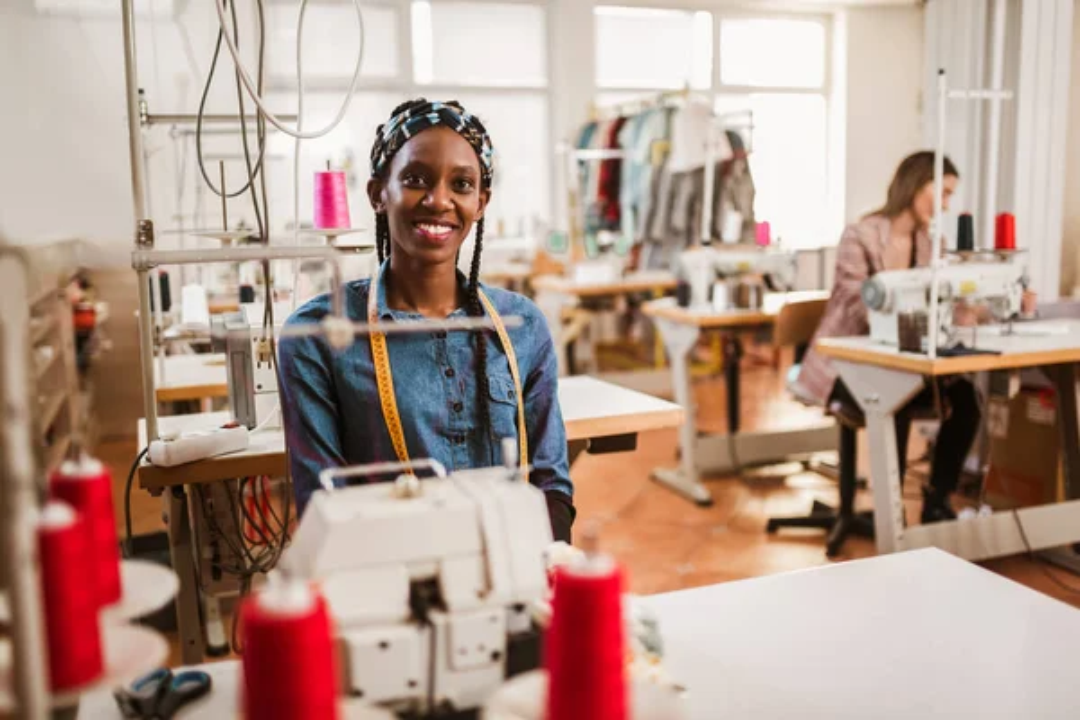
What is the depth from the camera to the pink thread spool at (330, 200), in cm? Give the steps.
Edge pixels: (331, 169), (332, 231)
Physical span across the line of sight: about 16.1 cm
Span in pixels = sqrt((332 - 331)^2 + (231 - 169)^2) = 62 px
Focal length: about 960 px
Distance from the camera = focal length * physical span / span in pixels = 960 * 16.1 / 62 = 249.3 cm
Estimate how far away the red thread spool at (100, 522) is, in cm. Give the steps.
Edge pixels: (82, 457), (101, 606)
Physical span across the line of sight: about 11.5 cm
Span in pixels = sqrt((101 - 82)^2 + (606 - 457)^2) = 150 px
Distance from the camera = focal length * physical span / span in pixels = 960 * 11.5 / 150 = 73.6 cm
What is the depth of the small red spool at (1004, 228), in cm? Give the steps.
Edge pixels: (1005, 211), (1004, 250)
Physical span across the line of sight: about 12.3 cm
Span in pixels = sqrt((1005 - 1004)^2 + (250 - 211)^2) = 39 px
Distance from the camera = focal length * physical span / span in pixels = 960 * 12.3 / 39 = 302.8 cm
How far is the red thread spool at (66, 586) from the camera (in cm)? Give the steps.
Edge pixels: (60, 502), (77, 691)
Physical span across the line of sight: about 12.8 cm
Span in pixels = sqrt((77 - 60)^2 + (691 - 502)^2) = 190 px
Distance from the camera = focal length * physical span / span in pixels = 960 * 12.8 / 190 = 64.7 cm
